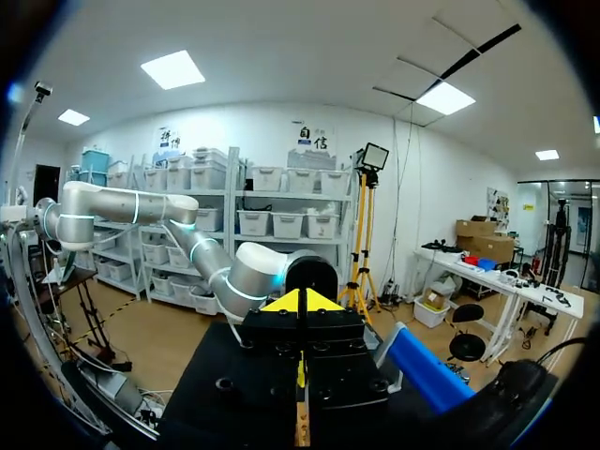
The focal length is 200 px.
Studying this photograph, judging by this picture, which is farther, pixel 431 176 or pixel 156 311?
pixel 431 176

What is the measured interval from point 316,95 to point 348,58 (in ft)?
2.619

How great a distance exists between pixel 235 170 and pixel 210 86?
3.976 ft

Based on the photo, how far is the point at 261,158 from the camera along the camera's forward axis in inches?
90.38

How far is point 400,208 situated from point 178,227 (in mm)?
2619

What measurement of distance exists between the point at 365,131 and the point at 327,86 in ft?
2.688

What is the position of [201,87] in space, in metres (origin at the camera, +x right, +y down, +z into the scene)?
(-1.243, -1.589, 1.752)

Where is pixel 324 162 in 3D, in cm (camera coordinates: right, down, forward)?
(25.4, -69.9, 236.3)

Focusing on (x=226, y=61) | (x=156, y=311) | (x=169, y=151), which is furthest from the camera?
(x=169, y=151)

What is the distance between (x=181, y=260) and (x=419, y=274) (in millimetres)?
3154

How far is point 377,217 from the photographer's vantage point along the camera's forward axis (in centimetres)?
245.7

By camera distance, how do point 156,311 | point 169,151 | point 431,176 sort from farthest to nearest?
point 431,176, point 169,151, point 156,311

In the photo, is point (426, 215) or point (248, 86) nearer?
point (248, 86)

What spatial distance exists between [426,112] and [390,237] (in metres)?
1.848

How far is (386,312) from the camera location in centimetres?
215.0

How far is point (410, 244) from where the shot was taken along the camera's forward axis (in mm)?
2542

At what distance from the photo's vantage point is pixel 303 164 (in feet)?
7.681

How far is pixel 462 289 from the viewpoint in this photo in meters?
2.280

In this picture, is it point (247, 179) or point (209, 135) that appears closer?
point (247, 179)

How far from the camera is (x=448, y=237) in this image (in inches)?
103.01

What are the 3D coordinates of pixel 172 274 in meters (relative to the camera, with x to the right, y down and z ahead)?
(-1.644, 0.682, 1.993)

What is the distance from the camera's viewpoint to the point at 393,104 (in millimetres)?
2064

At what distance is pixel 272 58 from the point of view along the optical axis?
1.401 m
